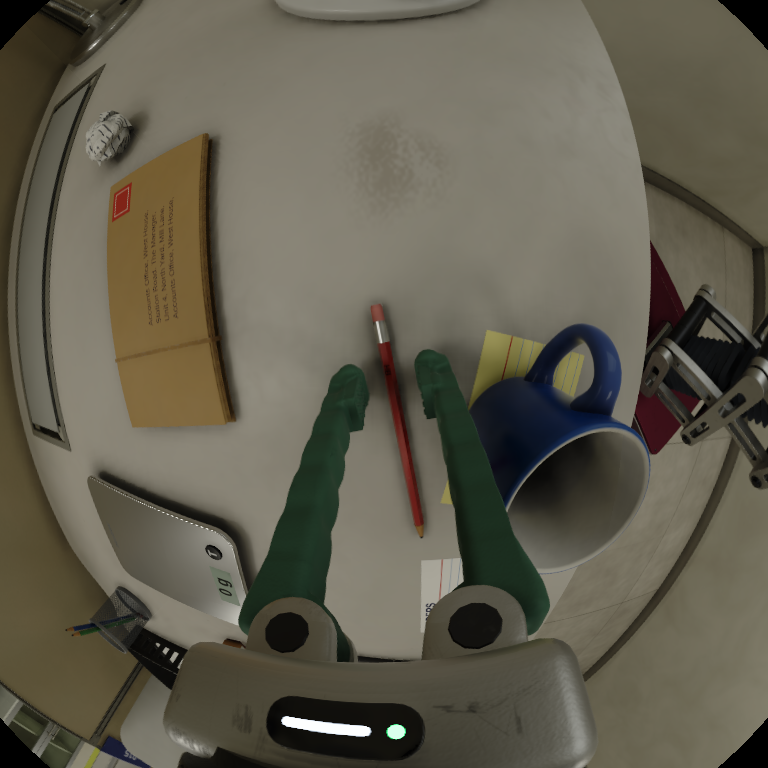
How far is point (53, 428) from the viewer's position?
0.23 m

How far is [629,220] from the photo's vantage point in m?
0.15

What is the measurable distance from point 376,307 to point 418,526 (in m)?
0.16

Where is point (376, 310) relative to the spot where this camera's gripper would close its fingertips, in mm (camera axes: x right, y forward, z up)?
(-9, 3, 40)

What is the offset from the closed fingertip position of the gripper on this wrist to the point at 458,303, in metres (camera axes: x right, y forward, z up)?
(0.041, 0.006, 0.046)

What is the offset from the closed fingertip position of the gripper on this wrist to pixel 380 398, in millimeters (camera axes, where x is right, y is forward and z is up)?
(-6, 23, -12)

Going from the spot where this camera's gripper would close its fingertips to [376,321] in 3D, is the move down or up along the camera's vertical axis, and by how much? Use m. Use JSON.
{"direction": "up", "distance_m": 0.034}

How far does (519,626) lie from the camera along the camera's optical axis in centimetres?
3.7

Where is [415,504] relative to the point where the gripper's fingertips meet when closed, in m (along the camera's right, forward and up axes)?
(0.018, 0.032, -0.088)

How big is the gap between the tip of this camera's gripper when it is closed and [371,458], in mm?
65

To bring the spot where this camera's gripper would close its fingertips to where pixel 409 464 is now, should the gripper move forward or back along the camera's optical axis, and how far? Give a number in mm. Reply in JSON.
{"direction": "forward", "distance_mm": 25}

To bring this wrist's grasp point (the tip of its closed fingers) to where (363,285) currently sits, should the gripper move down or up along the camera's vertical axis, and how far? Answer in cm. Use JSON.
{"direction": "up", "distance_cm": 5.7}

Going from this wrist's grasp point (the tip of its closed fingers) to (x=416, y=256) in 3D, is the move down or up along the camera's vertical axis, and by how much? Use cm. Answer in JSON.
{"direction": "up", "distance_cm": 7.4}

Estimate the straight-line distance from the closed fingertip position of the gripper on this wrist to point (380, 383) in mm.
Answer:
22

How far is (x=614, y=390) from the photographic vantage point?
0.10m

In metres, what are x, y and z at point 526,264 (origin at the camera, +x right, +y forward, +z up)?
(0.090, 0.170, 0.076)

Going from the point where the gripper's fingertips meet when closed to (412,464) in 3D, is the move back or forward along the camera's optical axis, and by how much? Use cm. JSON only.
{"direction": "forward", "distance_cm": 2.7}

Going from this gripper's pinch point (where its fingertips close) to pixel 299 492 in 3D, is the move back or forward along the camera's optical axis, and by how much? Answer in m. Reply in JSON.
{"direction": "back", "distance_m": 0.087}
